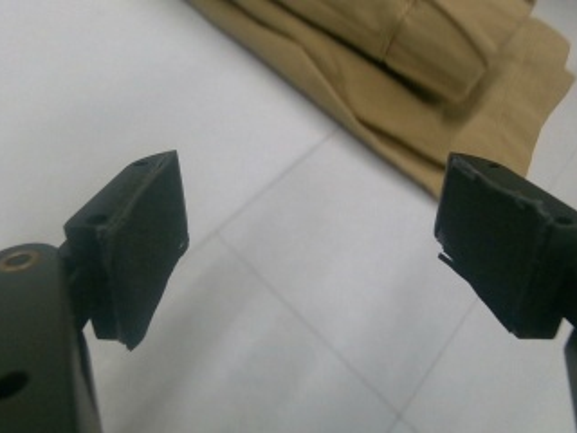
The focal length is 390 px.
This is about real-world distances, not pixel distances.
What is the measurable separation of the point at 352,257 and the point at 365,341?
32mm

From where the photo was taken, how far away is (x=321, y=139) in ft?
0.58

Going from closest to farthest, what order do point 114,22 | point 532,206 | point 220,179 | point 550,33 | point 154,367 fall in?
point 532,206, point 154,367, point 220,179, point 114,22, point 550,33

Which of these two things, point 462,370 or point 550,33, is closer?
point 462,370

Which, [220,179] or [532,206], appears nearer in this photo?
[532,206]

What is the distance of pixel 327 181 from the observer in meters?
0.17

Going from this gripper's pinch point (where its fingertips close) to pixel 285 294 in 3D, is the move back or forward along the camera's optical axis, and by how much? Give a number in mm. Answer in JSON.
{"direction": "forward", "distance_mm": 37}

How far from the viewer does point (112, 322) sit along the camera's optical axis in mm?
78

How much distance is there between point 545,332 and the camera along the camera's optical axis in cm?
8.2

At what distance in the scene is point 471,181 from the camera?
0.303 feet

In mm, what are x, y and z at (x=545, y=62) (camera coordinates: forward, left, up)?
(221, -146, 87)

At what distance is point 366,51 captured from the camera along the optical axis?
19.4 cm

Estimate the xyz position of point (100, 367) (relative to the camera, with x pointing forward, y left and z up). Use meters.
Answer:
(0.124, 0.060, -0.048)

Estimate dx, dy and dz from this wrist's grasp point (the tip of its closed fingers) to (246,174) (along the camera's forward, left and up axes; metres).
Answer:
(0.055, 0.021, 0.013)

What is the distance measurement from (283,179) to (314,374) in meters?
0.08

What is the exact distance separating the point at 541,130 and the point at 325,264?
14.4 centimetres

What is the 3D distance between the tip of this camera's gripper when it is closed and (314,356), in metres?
0.06

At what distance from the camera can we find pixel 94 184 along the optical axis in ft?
0.48

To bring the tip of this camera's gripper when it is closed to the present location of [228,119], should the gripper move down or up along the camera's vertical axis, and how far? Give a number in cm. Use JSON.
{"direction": "up", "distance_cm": 3.8}

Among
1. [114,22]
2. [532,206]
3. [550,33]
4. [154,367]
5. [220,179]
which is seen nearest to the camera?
[532,206]

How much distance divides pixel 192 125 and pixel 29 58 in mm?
76

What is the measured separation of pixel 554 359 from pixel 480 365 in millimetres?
33

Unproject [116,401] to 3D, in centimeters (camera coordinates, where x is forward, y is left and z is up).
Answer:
(12.1, 5.4, -5.8)

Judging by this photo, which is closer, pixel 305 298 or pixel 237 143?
pixel 305 298

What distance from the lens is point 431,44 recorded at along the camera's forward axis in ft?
0.59

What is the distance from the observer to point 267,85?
0.18m

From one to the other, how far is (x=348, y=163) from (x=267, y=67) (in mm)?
62
